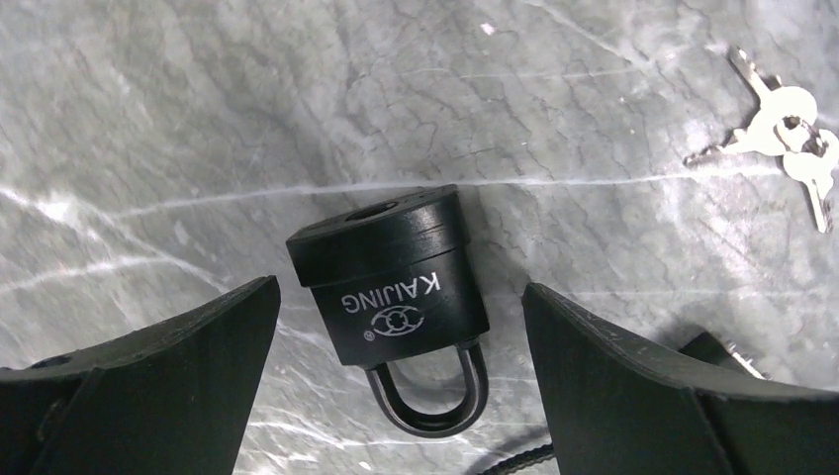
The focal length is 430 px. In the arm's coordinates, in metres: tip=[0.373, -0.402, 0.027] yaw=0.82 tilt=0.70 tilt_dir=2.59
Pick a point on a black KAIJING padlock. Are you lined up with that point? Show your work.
Black KAIJING padlock: pixel (380, 259)
Where the gripper would land, going straight down: (401, 290)
Offset right in the image ≈ -0.002 m
Offset up in the image ≈ 0.016 m
Image right, in the arm's axes = (cos(yaw), sin(yaw)) = (cos(0.82), sin(0.82)) = (0.682, 0.731)
Image up, in the arm's axes = (-sin(yaw), cos(yaw)) = (-0.731, 0.682)
Move = offset right · image right + offset up · image up = -0.002 · (0.682, 0.731) + 0.016 · (-0.731, 0.682) = (-0.013, 0.009) m
Target = tip + move = (0.373, -0.402) + (-0.013, 0.009) = (0.360, -0.393) m
Length of the move = √((-0.013)² + 0.009²) = 0.016 m
Lined up (within 0.02 m)? 0.016 < 0.02, so yes
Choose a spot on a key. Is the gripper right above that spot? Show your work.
Key: pixel (788, 101)
Where the gripper would land, going straight down: (401, 290)
Offset right in the image ≈ 0.118 m
Offset up in the image ≈ 0.063 m
Image right, in the arm's axes = (cos(yaw), sin(yaw)) = (cos(0.82), sin(0.82)) = (0.682, 0.731)
Image up, in the arm's axes = (-sin(yaw), cos(yaw)) = (-0.731, 0.682)
Move = offset right · image right + offset up · image up = 0.118 · (0.682, 0.731) + 0.063 · (-0.731, 0.682) = (0.034, 0.129) m
Target = tip + move = (0.373, -0.402) + (0.034, 0.129) = (0.407, -0.273) m
Length of the move = √(0.034² + 0.129²) = 0.133 m
Lined up (within 0.02 m)? 0.133 ≥ 0.02, so no
